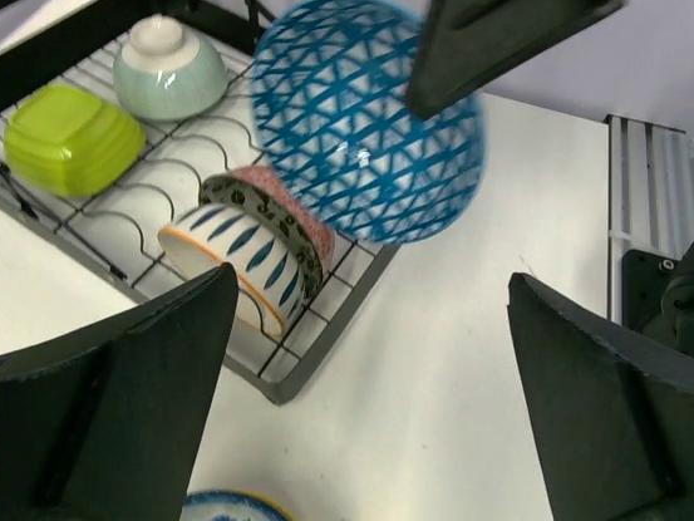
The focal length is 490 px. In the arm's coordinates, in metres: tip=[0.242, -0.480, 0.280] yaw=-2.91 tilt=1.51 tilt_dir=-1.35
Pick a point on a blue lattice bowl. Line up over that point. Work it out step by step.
Blue lattice bowl: pixel (385, 175)
Where the gripper would land: (355, 454)
Gap right in the picture: about 0.006 m
Gap up in the picture: about 0.085 m
Picture right, in the arm's axes = (cos(yaw), sin(yaw)) = (cos(-2.91), sin(-2.91)) = (-0.973, -0.230)
Picture up, in the arm's axes = (-sin(yaw), cos(yaw)) = (0.230, -0.973)
Move = gap right * picture right + gap up * picture up = 0.006 * (-0.973, -0.230) + 0.085 * (0.230, -0.973) = (0.014, -0.084) m
Target = tip + move = (0.242, -0.480) + (0.014, -0.084) = (0.256, -0.564) m
Distance to move = sqrt(0.014^2 + (-0.084)^2) = 0.085 m
Already lined up (within 0.02 m)? 0.085 >= 0.02, so no
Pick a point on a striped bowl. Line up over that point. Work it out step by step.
Striped bowl: pixel (212, 235)
Where the gripper would land: (355, 454)
Gap right in the picture: about -0.097 m
Gap up in the picture: about 0.101 m
Picture right, in the arm's axes = (cos(yaw), sin(yaw)) = (cos(-2.91), sin(-2.91)) = (-0.973, -0.230)
Picture up, in the arm's axes = (-sin(yaw), cos(yaw)) = (0.230, -0.973)
Move = gap right * picture right + gap up * picture up = -0.097 * (-0.973, -0.230) + 0.101 * (0.230, -0.973) = (0.118, -0.076) m
Target = tip + move = (0.242, -0.480) + (0.118, -0.076) = (0.360, -0.556) m
Distance to move = sqrt(0.118^2 + (-0.076)^2) = 0.140 m
Already lined up (within 0.02 m)? 0.140 >= 0.02, so no
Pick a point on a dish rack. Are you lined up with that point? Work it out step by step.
Dish rack: pixel (107, 229)
Where the gripper would land: (355, 454)
Gap right in the picture: about -0.227 m
Gap up in the picture: about 0.171 m
Picture right, in the arm's axes = (cos(yaw), sin(yaw)) = (cos(-2.91), sin(-2.91)) = (-0.973, -0.230)
Picture up, in the arm's axes = (-sin(yaw), cos(yaw)) = (0.230, -0.973)
Move = gap right * picture right + gap up * picture up = -0.227 * (-0.973, -0.230) + 0.171 * (0.230, -0.973) = (0.260, -0.114) m
Target = tip + move = (0.242, -0.480) + (0.260, -0.114) = (0.502, -0.594) m
Distance to move = sqrt(0.260^2 + (-0.114)^2) = 0.284 m
Lined up (within 0.02 m)? 0.284 >= 0.02, so no
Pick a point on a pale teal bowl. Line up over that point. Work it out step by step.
Pale teal bowl: pixel (171, 75)
Where the gripper would land: (355, 454)
Gap right in the picture: about -0.192 m
Gap up in the picture: about 0.308 m
Picture right, in the arm's axes = (cos(yaw), sin(yaw)) = (cos(-2.91), sin(-2.91)) = (-0.973, -0.230)
Picture up, in the arm's axes = (-sin(yaw), cos(yaw)) = (0.230, -0.973)
Move = gap right * picture right + gap up * picture up = -0.192 * (-0.973, -0.230) + 0.308 * (0.230, -0.973) = (0.258, -0.256) m
Target = tip + move = (0.242, -0.480) + (0.258, -0.256) = (0.500, -0.736) m
Distance to move = sqrt(0.258^2 + (-0.256)^2) = 0.363 m
Already lined up (within 0.02 m)? 0.363 >= 0.02, so no
